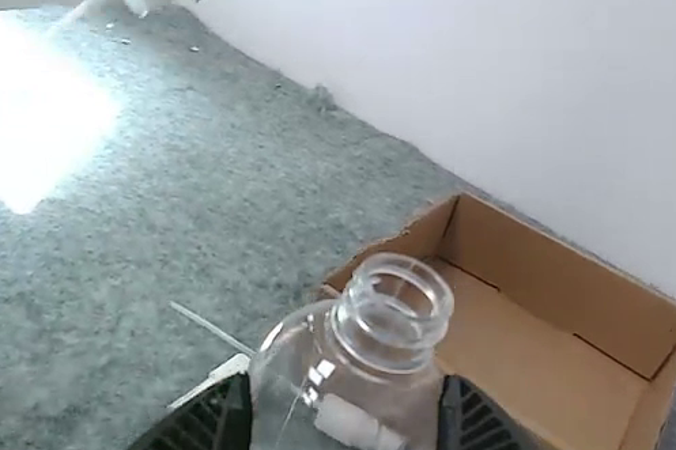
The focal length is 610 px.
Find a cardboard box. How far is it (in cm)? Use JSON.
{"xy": [578, 348], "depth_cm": 36.0}
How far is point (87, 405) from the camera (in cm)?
26.4
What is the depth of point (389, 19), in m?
0.507
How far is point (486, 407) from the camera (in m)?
0.114
